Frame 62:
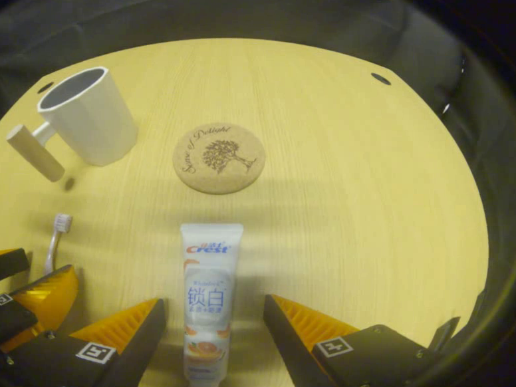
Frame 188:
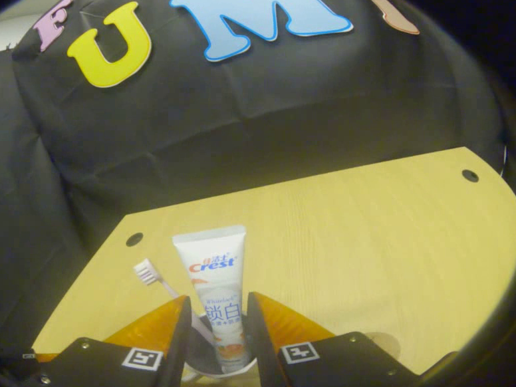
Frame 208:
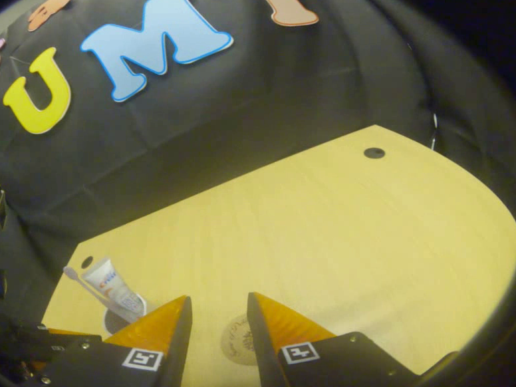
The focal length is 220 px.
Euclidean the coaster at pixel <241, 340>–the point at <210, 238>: 240 millimeters
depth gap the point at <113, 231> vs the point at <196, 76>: 143 millimeters
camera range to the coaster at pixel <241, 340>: 197 millimeters
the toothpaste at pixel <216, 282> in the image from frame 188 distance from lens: 103 millimeters
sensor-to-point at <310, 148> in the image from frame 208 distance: 596 millimeters
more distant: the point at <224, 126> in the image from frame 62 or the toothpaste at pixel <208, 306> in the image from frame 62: the point at <224, 126> in the image from frame 62
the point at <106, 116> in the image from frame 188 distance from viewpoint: 503 millimeters
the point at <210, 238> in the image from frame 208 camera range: 401 millimeters
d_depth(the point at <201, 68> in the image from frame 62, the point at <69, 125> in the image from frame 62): 192 millimeters
